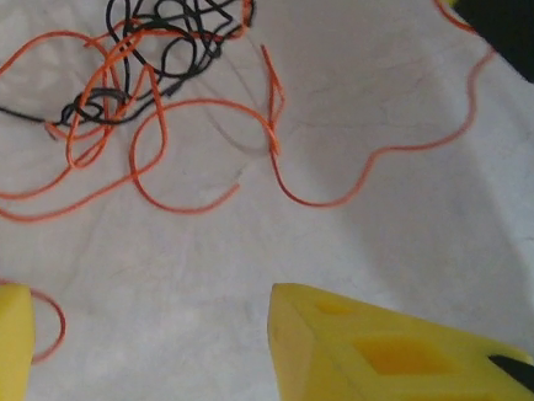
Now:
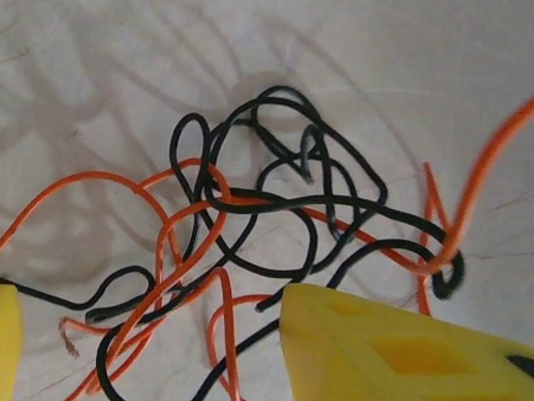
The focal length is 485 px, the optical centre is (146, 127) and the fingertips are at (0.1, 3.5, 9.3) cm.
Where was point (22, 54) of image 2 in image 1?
out of view
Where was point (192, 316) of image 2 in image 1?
[120, 149]
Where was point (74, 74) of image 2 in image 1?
out of view
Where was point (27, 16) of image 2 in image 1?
out of view
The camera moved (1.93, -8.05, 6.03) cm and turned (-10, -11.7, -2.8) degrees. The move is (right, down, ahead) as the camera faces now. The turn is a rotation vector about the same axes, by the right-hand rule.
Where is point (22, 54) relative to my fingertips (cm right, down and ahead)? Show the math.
Match in image 1: out of view, so can't triangulate
Estimated depth: about 11.8 cm
Right of the camera = (x - centre x) * depth / focal length = (22 - 146) * 11.8 / 485 = -3.0 cm
Down from the camera = (y - centre y) * depth / focal length = (54 - 127) * 11.8 / 485 = -1.8 cm
From the fingertips = (right, down, depth) - fingertips = (-3.0, -1.8, 11.8) - (0.1, 3.5, 9.3) = (-3.1, -5.3, 2.5) cm
Between the fingers? no
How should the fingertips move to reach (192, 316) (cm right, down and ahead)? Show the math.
Match in image 1: (120, 149)
Lens distortion: small
Without the rotation = (120, 149) rotated by (10, 11.7, 2.8) degrees = (221, 65)
Parallax in y = 65 - 316 = -251 px
Pixels from centre = 65 - 127 = -62 px
Depth = (focal length * move down - pixels from centre * move ahead) / parallax = (485 * (-8.05) - (-62) * 6.03) / (-251) = (-3904.25 - (-373.86)) / (-251) = -3530.39 / (-251) = 14.1 cm
Right of the camera = (x - centre x) * depth / focal length = (192 - 146) * 14.1 / 485 = 1.3 cm
Down from the camera = (y - centre y) * depth / focal length = (316 - 127) * 14.1 / 485 = 5.5 cm
From the fingertips = (right, down, depth) - fingertips = (1.3, 5.5, 14.1) - (0.1, 3.5, 9.3) = (1.2, 2.0, 4.8) cm
Between the fingers? no
